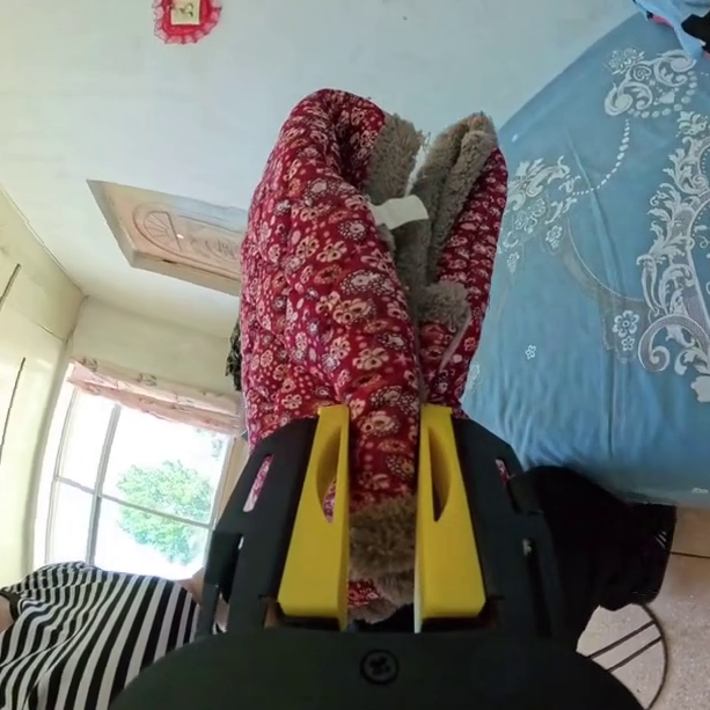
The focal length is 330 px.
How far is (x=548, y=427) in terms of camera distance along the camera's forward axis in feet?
1.104

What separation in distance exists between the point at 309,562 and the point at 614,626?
824 mm

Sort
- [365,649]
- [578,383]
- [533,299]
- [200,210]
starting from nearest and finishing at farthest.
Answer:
[365,649] < [578,383] < [533,299] < [200,210]

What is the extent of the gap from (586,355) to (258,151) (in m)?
1.205

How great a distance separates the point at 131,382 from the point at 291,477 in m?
3.186

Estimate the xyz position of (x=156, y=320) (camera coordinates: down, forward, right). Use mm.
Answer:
(-387, 2800, -1855)

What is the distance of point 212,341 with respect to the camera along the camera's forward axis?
290.1 cm

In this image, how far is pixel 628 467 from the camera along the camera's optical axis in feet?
0.764

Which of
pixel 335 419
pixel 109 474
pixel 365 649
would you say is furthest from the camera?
pixel 109 474

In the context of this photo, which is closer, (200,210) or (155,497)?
(200,210)

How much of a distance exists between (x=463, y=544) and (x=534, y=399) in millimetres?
379

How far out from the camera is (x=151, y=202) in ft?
4.758

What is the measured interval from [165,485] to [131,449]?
47.5cm

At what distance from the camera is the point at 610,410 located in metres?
0.263

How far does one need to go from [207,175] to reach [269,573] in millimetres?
1519

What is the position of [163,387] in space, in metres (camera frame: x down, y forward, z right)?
(0.225, 2.633, -1.697)

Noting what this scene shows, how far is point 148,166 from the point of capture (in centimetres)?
115.7

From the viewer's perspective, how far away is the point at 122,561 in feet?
7.648

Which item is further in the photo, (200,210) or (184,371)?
(184,371)

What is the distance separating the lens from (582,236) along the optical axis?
38.4cm

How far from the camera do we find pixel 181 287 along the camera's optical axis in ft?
7.375

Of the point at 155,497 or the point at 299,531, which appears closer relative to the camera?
the point at 299,531

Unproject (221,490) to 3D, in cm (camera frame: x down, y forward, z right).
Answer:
(118.5, 268.1, -124.8)
